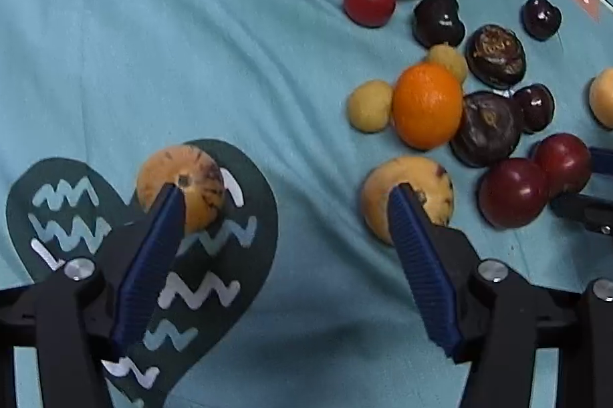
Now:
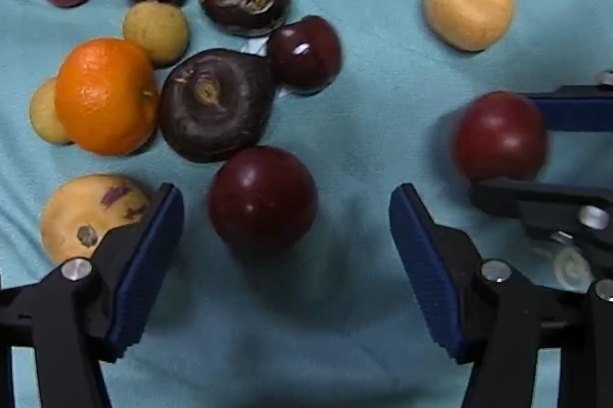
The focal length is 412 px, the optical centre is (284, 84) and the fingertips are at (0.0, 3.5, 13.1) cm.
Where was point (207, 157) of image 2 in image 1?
[483, 161]
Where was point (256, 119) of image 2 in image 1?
[513, 142]
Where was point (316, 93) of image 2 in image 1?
[535, 133]
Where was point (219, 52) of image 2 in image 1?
[494, 94]
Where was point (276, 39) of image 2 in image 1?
[522, 94]
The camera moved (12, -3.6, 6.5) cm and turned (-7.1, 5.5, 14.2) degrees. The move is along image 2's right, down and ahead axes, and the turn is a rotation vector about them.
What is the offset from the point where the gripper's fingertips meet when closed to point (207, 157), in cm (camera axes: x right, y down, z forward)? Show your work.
Match in image 1: (483, 161)
Lens distortion: too large to triangulate
Depth by eye ≈ 14.9 cm
Right of the camera = (x - centre x) · depth / focal length = (207 - 284) · 14.9 / 412 = -2.8 cm
Down from the camera = (y - centre y) · depth / focal length = (157 - 84) · 14.9 / 412 = 2.6 cm
From the fingertips = (right, down, depth) - fingertips = (-2.8, 2.6, 14.9) - (0.0, 3.5, 13.1) = (-2.8, -0.9, 1.8) cm
Is that point where the fingertips would close? no
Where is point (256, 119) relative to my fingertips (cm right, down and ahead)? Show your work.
Match in image 1: (513, 142)
Lens distortion: too large to triangulate
Depth by eye ≈ 15.0 cm
Right of the camera = (x - centre x) · depth / focal length = (256 - 284) · 15.0 / 412 = -1.0 cm
Down from the camera = (y - centre y) · depth / focal length = (119 - 84) · 15.0 / 412 = 1.3 cm
From the fingertips = (right, down, depth) - fingertips = (-1.0, 1.3, 15.0) - (0.0, 3.5, 13.1) = (-1.0, -2.2, 1.9) cm
Is that point where the fingertips would close? no
